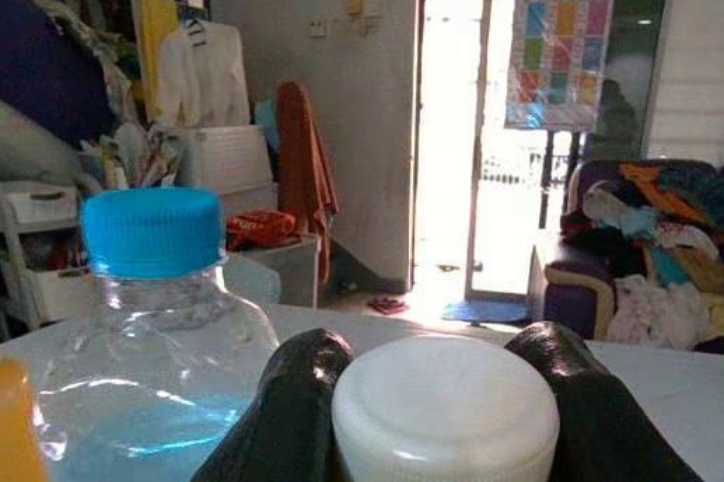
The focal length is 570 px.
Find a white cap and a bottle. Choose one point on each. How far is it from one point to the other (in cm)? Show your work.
White cap: pixel (447, 421), depth: about 6.5 cm
Bottle: pixel (154, 379), depth: about 12.8 cm
Difference across the image: about 5.9 cm
Depth difference = 12.8 - 6.5 = 6.3 cm
Distance = sqrt(difference across the image^2 + depth difference^2) = sqrt(5.9^2 + 6.3^2) = 8.6 cm
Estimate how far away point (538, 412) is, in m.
0.068
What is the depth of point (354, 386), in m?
0.072
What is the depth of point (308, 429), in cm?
6.8
